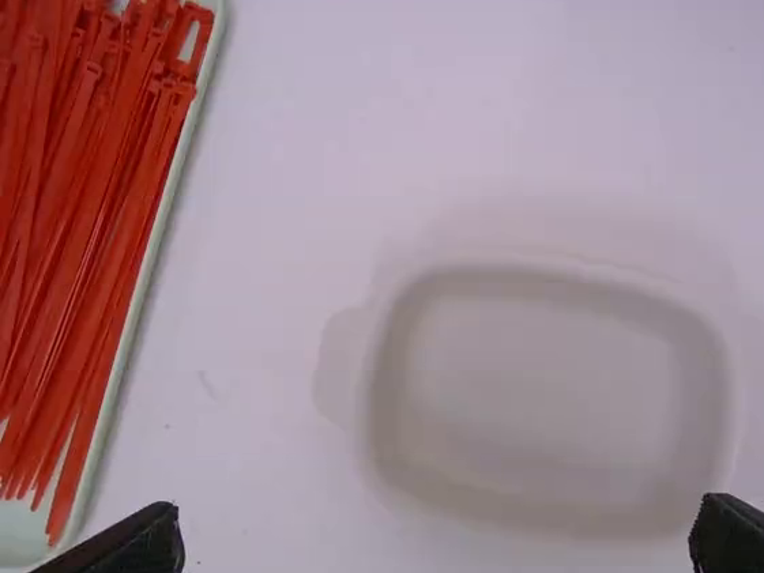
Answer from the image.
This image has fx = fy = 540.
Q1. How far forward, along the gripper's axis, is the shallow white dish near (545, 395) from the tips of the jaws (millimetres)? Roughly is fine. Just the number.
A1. 193

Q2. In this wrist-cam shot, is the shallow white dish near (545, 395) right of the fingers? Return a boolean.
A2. True

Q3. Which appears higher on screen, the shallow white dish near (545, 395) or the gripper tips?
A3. The shallow white dish near (545, 395)

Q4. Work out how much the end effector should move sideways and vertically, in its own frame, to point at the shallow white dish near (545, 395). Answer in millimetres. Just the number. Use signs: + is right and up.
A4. (61, -95)

